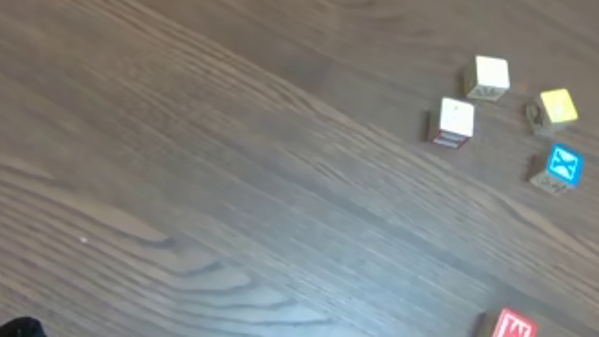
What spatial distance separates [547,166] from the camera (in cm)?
48.9

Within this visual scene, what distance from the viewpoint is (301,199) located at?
47.6 centimetres

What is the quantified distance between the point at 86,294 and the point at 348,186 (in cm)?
20.9

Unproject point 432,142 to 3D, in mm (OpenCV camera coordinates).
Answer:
(117, -22, 508)

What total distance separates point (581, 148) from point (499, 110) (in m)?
0.088

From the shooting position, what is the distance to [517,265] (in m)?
0.487

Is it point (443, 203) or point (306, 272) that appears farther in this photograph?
point (443, 203)

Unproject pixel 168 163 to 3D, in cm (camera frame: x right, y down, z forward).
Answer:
(-10.0, -0.5, 46.8)

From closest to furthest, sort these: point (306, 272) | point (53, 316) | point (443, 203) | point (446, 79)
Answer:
1. point (53, 316)
2. point (306, 272)
3. point (443, 203)
4. point (446, 79)

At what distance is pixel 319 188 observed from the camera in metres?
0.481

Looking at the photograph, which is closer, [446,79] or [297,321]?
[297,321]

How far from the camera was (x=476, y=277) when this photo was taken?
1.568 feet

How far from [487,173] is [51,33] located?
38.0 centimetres

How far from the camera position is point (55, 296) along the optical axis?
1.395ft

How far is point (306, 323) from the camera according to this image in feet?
1.462

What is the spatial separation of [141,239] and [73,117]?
109mm

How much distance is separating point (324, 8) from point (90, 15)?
200 millimetres

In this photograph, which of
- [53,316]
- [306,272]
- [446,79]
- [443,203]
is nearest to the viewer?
[53,316]

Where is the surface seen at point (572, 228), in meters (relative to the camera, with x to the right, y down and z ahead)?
(0.243, 0.054, 0.507)

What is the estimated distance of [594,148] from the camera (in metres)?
0.538

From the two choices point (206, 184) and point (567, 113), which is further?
point (567, 113)

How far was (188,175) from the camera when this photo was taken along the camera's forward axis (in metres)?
0.467

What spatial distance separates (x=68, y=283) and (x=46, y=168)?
0.087 m
